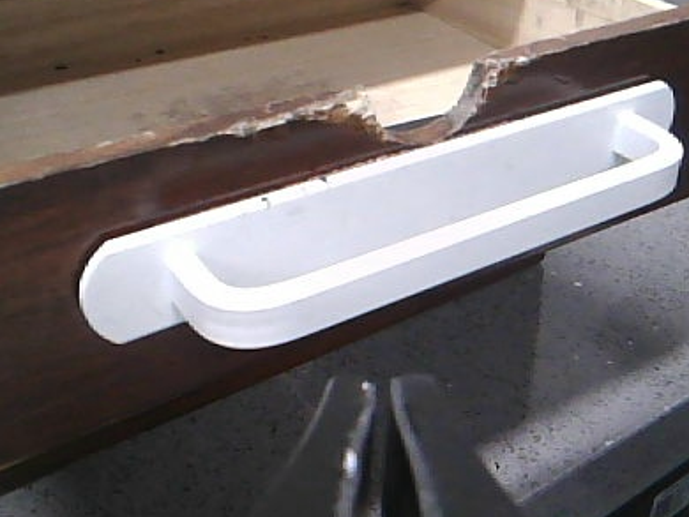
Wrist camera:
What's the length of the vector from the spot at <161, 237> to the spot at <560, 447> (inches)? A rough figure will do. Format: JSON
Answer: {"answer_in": 9}
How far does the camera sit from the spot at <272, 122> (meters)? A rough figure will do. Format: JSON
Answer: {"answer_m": 0.22}
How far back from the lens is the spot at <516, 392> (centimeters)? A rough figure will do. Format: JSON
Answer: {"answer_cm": 41}
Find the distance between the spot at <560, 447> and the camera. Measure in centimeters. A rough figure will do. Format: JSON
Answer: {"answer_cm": 39}
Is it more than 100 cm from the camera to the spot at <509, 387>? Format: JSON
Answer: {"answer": false}
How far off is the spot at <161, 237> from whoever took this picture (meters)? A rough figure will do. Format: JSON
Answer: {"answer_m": 0.21}
